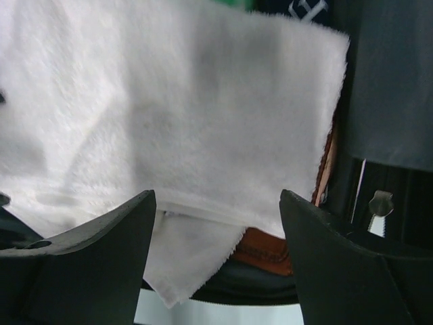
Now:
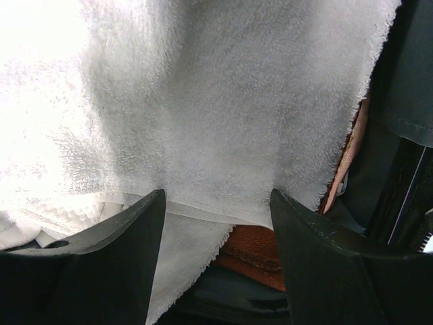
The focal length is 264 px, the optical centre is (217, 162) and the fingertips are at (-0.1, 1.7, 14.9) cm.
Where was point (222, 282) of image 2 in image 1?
[238, 271]
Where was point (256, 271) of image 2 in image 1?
[264, 262]
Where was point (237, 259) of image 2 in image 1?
[249, 254]
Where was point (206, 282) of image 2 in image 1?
[227, 271]
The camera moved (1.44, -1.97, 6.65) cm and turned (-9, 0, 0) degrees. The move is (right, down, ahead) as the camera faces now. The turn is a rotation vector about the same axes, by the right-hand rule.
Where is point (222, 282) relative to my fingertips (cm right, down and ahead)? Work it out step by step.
In image 1: (238, 271)
Lens distortion: small
With the camera's turn undone = (238, 271) rotated by (9, 0, 0) degrees = (237, 225)
Parallax in y = 225 - 282 = -57 px
Pixels from centre = 225 - 162 = 63 px
Depth = (focal length * move down - pixels from centre * move ahead) / parallax = (264 * (-1.97) - 63 * 6.65) / (-57) = (-520.08 - 418.95) / (-57) = -939.03 / (-57) = 16.5 cm
Right of the camera = (x - centre x) * depth / focal length = (222 - 217) * 16.5 / 264 = 0.3 cm
Down from the camera = (y - centre y) * depth / focal length = (282 - 162) * 16.5 / 264 = 7.5 cm
From the fingertips = (right, down, depth) - fingertips = (0.3, 7.5, 16.5) - (-0.1, 1.7, 14.9) = (0.4, 5.8, 1.6) cm
Between the fingers? no
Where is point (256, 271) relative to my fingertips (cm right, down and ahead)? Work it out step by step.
In image 1: (264, 262)
Lens distortion: small
With the camera's turn undone = (264, 262) rotated by (9, 0, 0) degrees = (262, 217)
Parallax in y = 217 - 271 = -54 px
Pixels from centre = 217 - 162 = 55 px
Depth = (focal length * move down - pixels from centre * move ahead) / parallax = (264 * (-1.97) - 55 * 6.65) / (-54) = (-520.08 - 365.75) / (-54) = -885.83 / (-54) = 16.4 cm
Right of the camera = (x - centre x) * depth / focal length = (256 - 217) * 16.4 / 264 = 2.4 cm
Down from the camera = (y - centre y) * depth / focal length = (271 - 162) * 16.4 / 264 = 6.8 cm
From the fingertips = (right, down, depth) - fingertips = (2.4, 6.8, 16.4) - (-0.1, 1.7, 14.9) = (2.5, 5.1, 1.5) cm
Between the fingers? no
